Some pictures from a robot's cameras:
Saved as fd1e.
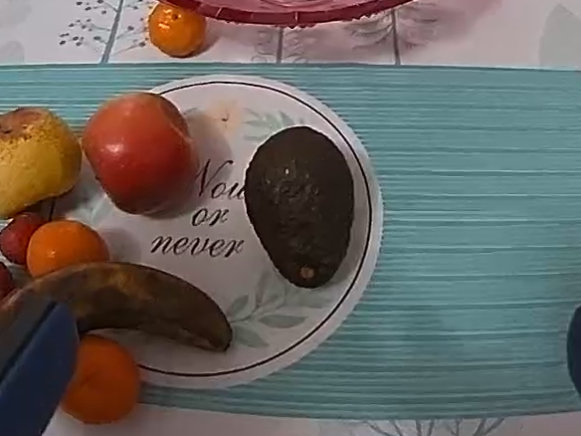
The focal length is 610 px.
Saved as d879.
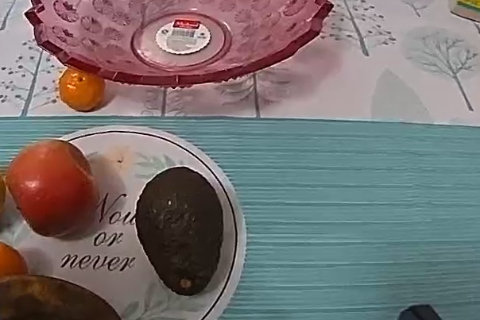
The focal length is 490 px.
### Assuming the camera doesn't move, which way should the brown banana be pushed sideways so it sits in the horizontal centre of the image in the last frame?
Right

